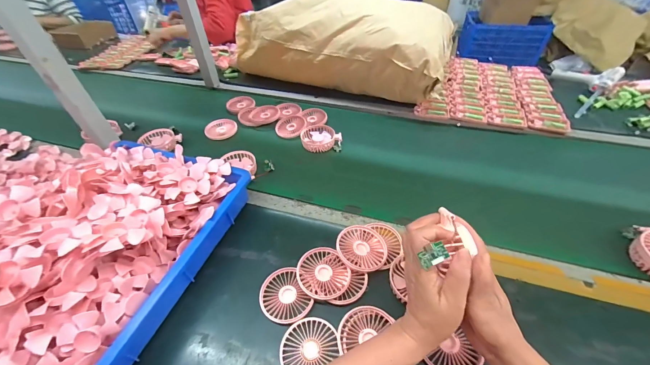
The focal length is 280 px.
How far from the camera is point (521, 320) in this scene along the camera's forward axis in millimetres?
413

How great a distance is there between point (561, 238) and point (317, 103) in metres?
0.717

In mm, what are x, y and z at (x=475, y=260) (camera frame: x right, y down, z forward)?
(158, 83, 296)

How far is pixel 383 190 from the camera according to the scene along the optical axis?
0.679 metres

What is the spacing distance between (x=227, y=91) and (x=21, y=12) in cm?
53.1

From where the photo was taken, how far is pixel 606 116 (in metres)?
0.750

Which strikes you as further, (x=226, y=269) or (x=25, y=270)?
(x=226, y=269)

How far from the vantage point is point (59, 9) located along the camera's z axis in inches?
65.85

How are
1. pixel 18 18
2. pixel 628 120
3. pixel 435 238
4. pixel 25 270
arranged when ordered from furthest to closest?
1. pixel 628 120
2. pixel 18 18
3. pixel 25 270
4. pixel 435 238

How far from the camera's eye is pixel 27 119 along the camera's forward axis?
936 mm

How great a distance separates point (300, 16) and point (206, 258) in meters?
0.735

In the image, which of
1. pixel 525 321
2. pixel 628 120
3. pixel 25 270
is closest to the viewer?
pixel 25 270

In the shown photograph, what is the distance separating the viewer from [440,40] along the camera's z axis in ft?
2.602

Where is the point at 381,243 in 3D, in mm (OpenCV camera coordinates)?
(101, 109, 503)

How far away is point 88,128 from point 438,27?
0.948 meters

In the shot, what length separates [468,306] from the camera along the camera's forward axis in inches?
11.80

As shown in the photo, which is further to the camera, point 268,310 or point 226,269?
point 226,269

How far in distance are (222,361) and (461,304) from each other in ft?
1.121

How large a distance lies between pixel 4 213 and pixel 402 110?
0.845 m

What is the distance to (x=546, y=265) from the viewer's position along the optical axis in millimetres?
467

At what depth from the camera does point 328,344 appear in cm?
40.1

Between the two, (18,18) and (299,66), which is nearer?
(18,18)

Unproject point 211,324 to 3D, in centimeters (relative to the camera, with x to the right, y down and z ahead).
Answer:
(-18.1, 22.5, 44.2)
